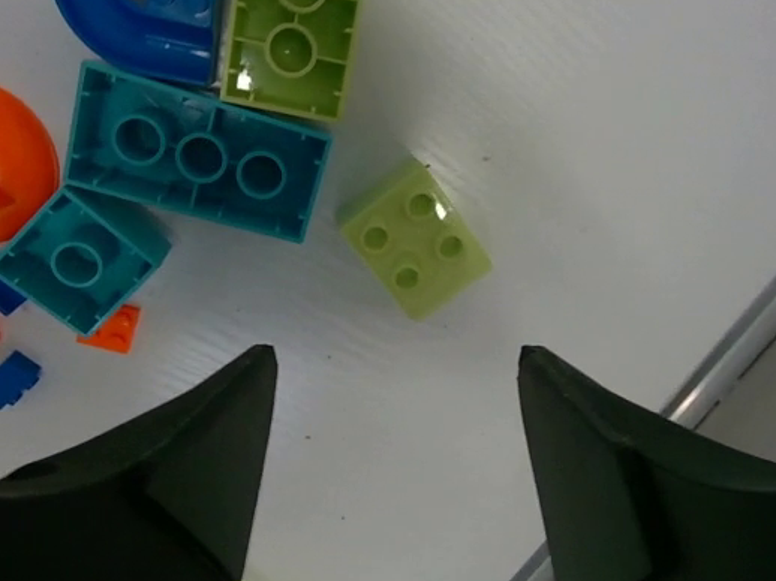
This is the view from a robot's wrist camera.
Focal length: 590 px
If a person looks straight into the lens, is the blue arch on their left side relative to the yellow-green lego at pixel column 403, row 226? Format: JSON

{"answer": "no"}

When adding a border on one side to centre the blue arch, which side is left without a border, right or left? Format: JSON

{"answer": "right"}

